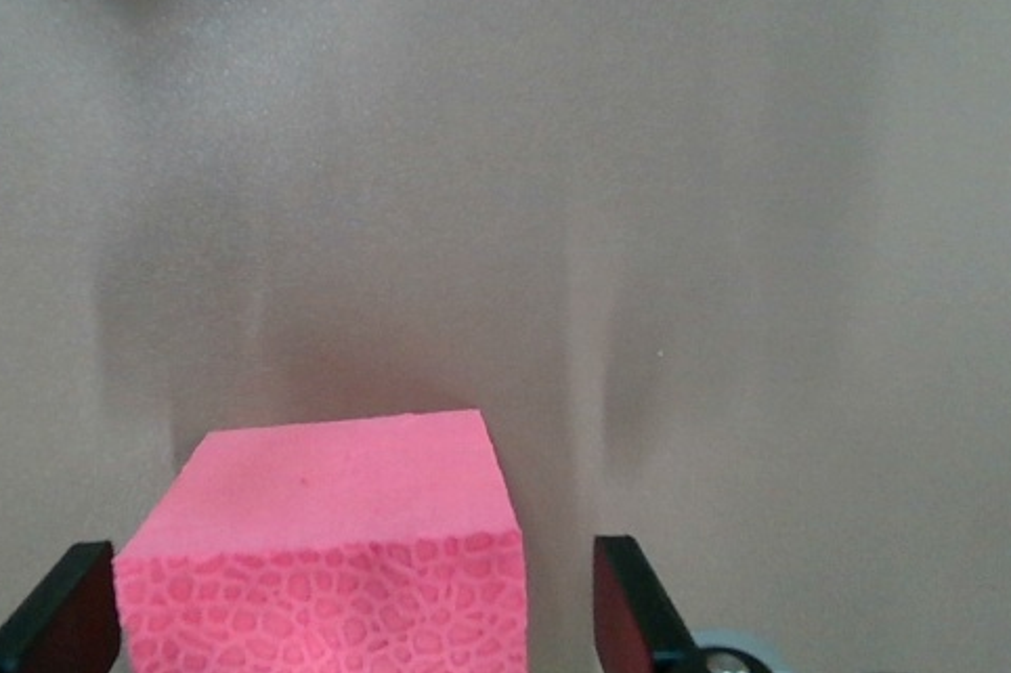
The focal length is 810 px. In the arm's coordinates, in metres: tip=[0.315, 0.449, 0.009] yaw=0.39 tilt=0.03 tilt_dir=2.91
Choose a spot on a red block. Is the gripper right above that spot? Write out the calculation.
Red block: at (332, 600)
Where the gripper would land: (356, 552)
Error right in the image ~ 0.001 m
Error up in the image ~ 0.016 m (measured parallel to the ground, though from here the point appears below the landing spot)
Image right, in the arm's axes = (cos(yaw), sin(yaw)) = (cos(0.39), sin(0.39)) = (0.925, 0.380)
Image up, in the arm's axes = (-sin(yaw), cos(yaw)) = (-0.380, 0.925)
Move = error right * image right + error up * image up = 0.001 * (0.925, 0.380) + 0.016 * (-0.380, 0.925) = (-0.005, 0.015) m
Target = tip + move = (0.315, 0.449) + (-0.005, 0.015) = (0.310, 0.464) m
Distance to move = sqrt((-0.005)**2 + 0.015**2) = 0.016 m
Lined up (within 0.02 m)? 0.016 < 0.02, so yes
